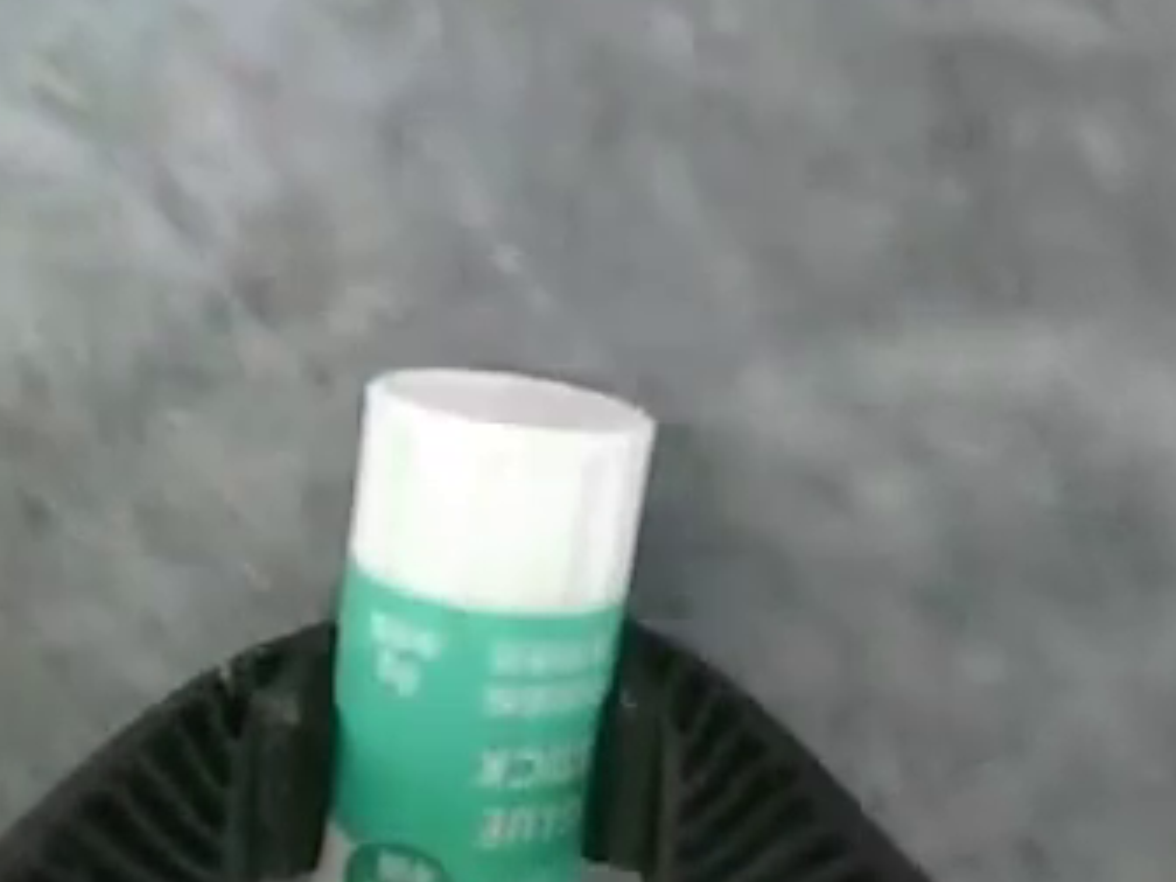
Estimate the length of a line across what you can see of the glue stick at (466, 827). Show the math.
Physical size ~ 1.9 cm
Edge pixels: (331, 811), (581, 841)
Size in the image = sqrt((581 - 331)**2 + (841 - 811)**2) = 252 px
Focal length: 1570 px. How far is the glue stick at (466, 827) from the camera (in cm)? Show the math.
Distance = focal length * physical size / size in the image = 1570 * 1.9 / 252 = 11.8 cm
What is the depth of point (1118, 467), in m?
0.12
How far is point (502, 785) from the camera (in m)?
0.11
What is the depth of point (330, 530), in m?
0.12
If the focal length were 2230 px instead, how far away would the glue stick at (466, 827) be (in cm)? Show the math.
Distance = focal length * physical size / size in the image = 2230 * 1.9 / 252 = 16.8 cm
